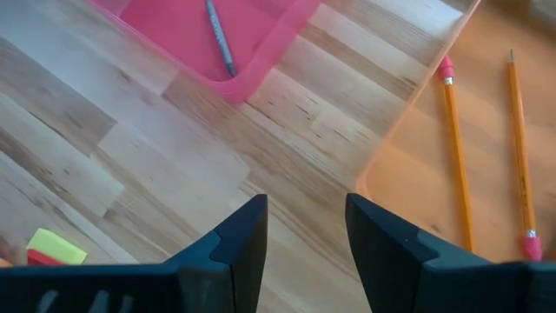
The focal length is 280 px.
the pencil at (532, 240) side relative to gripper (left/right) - right
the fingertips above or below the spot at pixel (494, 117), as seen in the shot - below
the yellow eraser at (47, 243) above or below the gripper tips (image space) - below
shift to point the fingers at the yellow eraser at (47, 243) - left 23 centimetres / down 10 centimetres
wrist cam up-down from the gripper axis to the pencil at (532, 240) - down 10 centimetres
